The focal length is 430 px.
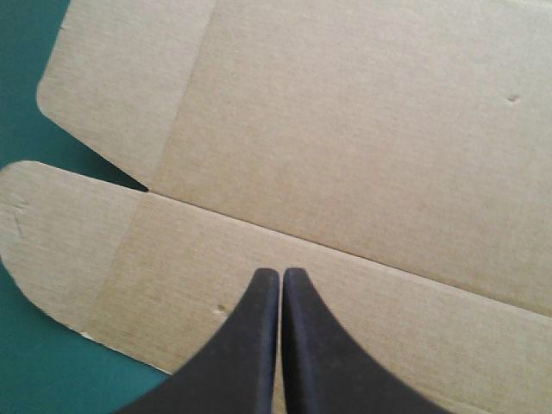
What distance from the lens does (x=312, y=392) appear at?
64 millimetres

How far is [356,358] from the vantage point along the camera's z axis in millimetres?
76

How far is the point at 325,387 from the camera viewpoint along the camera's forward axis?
66mm

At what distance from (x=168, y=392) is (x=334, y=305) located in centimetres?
16.7

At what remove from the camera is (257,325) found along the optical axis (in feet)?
0.285

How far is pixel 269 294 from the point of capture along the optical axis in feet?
0.328

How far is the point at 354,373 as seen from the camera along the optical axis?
0.071 meters

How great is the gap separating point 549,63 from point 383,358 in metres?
0.189

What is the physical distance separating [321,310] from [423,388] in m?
0.148

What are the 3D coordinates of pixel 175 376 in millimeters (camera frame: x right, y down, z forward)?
(-16, 30, 69)

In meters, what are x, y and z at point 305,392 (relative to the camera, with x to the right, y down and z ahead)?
(0.005, 0.031, 0.065)

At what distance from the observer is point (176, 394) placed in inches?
2.47

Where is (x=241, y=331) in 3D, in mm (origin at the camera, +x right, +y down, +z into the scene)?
(-7, 29, 84)

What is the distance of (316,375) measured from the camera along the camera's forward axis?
7.0cm

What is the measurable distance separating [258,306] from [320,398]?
0.112 ft

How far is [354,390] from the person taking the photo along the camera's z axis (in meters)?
0.065
